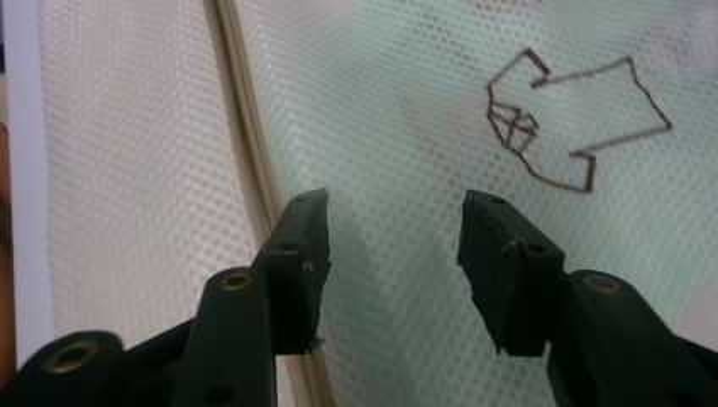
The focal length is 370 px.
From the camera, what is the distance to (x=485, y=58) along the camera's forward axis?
158 mm

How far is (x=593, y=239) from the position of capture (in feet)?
0.46

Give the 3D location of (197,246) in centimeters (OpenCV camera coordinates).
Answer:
(-6.1, 1.7, 13.9)

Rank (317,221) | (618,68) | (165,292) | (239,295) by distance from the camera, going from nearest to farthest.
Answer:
(239,295) < (317,221) < (165,292) < (618,68)

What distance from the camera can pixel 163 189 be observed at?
14.5cm

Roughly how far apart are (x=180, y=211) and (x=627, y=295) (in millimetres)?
141

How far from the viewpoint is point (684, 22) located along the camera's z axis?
15.7cm

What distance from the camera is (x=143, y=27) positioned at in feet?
0.54

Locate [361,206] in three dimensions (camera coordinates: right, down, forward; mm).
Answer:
(1, 1, 143)

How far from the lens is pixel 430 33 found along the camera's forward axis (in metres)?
0.16

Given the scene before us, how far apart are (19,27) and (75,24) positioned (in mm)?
26

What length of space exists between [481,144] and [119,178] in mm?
146

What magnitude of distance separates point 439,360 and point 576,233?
7.1cm

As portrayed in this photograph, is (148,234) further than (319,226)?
Yes

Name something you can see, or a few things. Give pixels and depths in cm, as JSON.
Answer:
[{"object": "zipper", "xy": [246, 144], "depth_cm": 15.0}]

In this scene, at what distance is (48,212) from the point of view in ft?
0.47

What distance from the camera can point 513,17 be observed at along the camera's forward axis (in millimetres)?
161

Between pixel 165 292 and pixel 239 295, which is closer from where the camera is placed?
pixel 239 295
